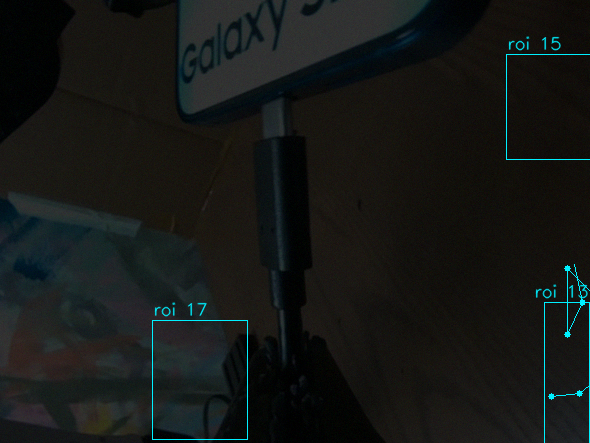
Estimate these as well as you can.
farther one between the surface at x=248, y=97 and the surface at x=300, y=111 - The surface at x=300, y=111.
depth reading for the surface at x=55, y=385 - 1038 mm.
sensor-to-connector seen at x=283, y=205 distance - 87 mm.
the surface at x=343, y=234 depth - 489 mm.
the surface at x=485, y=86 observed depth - 372 mm.
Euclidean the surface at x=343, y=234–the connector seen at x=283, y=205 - 406 mm.
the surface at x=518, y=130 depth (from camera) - 336 mm.
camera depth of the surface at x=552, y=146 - 312 mm.
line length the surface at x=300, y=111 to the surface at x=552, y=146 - 381 mm.
